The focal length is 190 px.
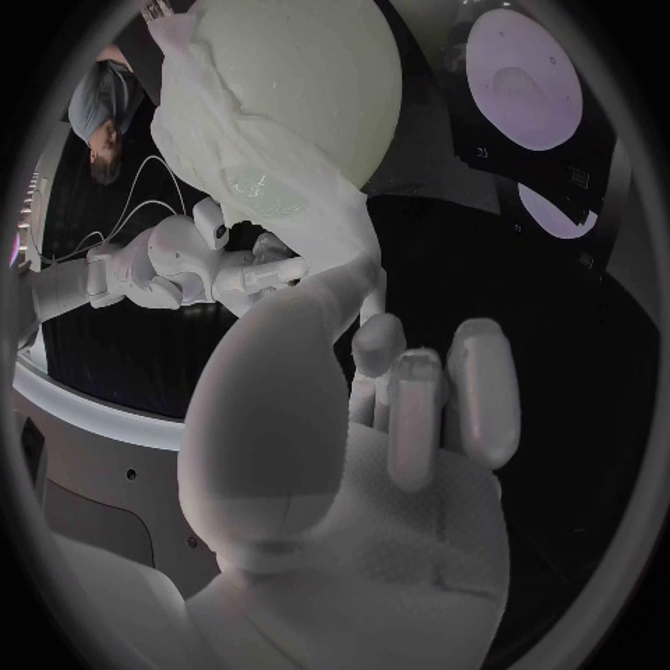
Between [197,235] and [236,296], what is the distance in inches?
4.10

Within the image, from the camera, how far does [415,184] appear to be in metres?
0.215

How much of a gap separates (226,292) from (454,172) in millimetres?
331

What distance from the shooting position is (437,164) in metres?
0.169

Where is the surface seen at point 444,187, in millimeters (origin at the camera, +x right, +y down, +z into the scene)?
(140, -155, 192)

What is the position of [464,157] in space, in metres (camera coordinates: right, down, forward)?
(0.130, -0.147, 0.133)

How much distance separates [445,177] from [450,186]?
1.2 cm

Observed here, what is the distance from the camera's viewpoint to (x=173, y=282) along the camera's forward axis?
8.90 inches

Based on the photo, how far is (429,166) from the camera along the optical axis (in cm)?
17.9

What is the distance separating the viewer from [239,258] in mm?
280

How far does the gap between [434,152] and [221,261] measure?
322 mm

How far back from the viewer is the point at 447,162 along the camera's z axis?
6.29 inches

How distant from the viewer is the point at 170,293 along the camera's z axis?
22.1cm

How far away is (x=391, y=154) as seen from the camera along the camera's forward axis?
19.4cm
